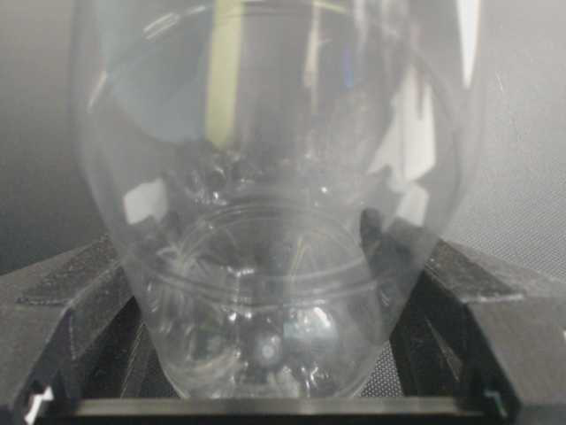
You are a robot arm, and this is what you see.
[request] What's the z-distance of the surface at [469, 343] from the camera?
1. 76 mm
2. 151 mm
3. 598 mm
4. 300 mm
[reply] 1
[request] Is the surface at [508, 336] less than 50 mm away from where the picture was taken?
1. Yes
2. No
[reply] 2
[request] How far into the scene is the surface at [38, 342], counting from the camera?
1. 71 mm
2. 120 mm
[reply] 1
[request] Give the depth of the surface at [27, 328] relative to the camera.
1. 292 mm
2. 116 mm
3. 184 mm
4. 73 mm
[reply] 4
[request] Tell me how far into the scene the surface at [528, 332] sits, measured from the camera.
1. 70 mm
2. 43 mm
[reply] 1
